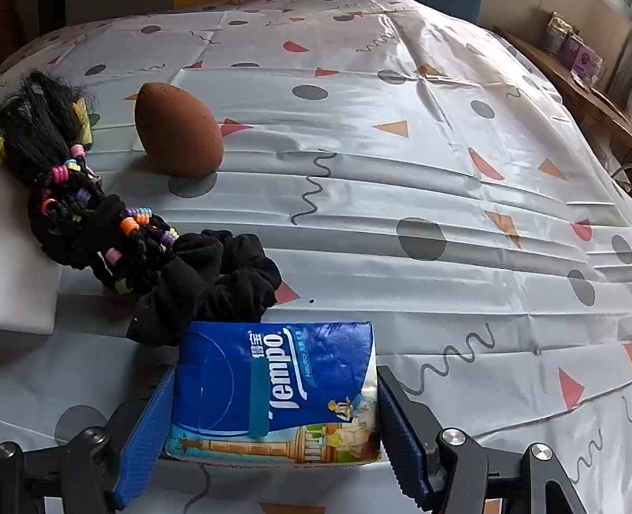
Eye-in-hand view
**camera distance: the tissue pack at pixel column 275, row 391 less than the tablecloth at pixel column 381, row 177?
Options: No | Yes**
Yes

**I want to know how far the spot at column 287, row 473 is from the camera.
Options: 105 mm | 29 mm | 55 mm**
105 mm

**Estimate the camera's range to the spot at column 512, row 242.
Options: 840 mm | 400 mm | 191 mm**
191 mm

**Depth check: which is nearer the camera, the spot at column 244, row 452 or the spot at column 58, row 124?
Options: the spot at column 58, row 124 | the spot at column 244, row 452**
the spot at column 244, row 452

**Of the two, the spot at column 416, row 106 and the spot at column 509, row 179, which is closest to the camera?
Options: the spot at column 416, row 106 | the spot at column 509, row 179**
the spot at column 509, row 179

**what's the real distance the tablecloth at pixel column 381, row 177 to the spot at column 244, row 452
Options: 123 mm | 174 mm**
174 mm

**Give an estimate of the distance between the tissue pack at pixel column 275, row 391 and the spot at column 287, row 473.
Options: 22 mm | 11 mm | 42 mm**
42 mm

